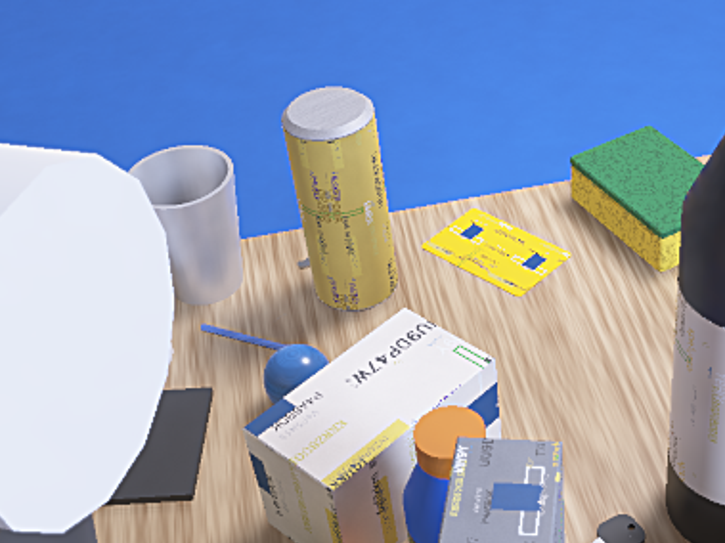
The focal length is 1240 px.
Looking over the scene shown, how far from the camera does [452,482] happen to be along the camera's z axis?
0.418 m

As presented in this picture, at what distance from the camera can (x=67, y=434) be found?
279 mm

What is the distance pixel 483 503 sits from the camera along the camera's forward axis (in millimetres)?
409

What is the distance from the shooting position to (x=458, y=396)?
0.614 m

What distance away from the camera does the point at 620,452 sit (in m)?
0.661

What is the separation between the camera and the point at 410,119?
7.530ft

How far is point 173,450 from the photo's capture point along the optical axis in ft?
2.295

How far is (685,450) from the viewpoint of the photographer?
0.574 m

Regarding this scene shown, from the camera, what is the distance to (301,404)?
61.6 centimetres
